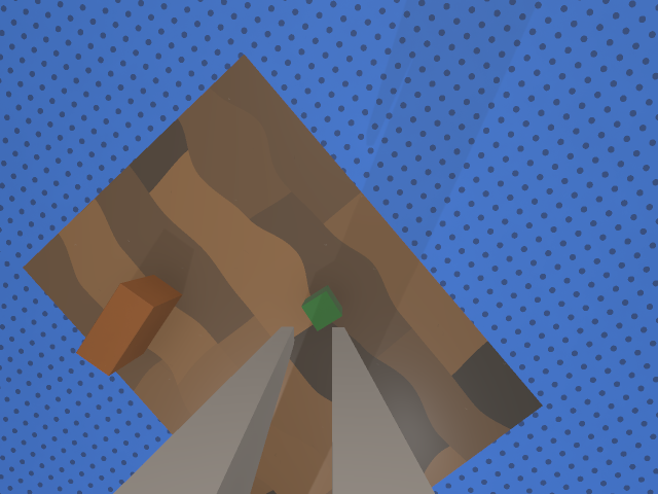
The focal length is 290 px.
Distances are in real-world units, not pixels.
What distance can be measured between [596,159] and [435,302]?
0.628 feet

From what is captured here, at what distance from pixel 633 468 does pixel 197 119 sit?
0.534m

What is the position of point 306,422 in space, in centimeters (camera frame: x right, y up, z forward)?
(-2.2, -17.6, 29.0)

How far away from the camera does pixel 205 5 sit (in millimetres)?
265

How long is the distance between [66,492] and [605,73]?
0.670m

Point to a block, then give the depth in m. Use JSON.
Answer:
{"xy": [322, 308], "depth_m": 0.254}

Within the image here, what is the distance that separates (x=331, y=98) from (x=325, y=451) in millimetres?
344

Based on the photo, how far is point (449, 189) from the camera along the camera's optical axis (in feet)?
0.876

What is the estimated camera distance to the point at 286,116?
10.59 inches

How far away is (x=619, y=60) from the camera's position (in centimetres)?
25.2

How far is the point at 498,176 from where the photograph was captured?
10.40 inches

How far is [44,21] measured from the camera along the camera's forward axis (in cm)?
27.3

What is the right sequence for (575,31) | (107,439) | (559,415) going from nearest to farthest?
(575,31) → (559,415) → (107,439)

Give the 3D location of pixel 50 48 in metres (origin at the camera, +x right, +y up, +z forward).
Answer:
(-0.265, 0.188, 0.275)

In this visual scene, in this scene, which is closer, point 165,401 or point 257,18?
point 257,18

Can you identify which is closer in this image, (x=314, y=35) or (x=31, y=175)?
(x=314, y=35)

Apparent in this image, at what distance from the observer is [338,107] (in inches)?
10.49

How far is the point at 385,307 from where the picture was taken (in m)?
0.278
